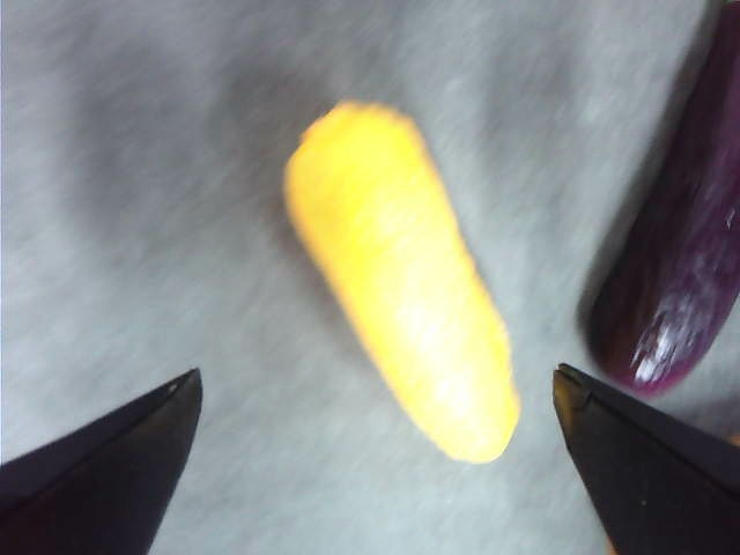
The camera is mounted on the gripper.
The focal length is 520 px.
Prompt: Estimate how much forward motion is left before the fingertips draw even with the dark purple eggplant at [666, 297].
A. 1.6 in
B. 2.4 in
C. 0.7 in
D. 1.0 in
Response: B.

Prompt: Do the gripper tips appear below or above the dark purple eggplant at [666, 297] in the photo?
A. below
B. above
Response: A.

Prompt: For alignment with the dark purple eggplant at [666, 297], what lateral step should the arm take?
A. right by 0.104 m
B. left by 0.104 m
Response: A.

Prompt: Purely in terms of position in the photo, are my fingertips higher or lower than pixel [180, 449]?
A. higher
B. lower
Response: A.

